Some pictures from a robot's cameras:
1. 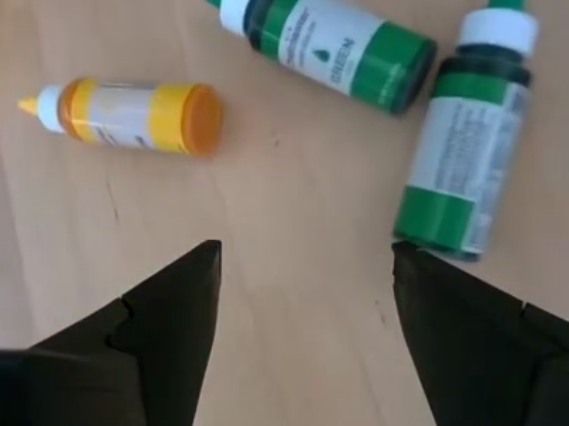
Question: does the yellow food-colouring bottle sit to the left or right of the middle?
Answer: left

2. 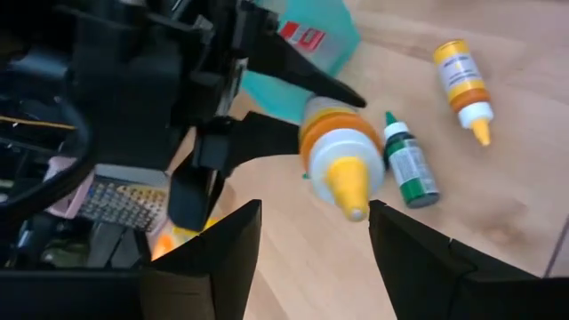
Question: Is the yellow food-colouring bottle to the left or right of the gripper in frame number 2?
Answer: right

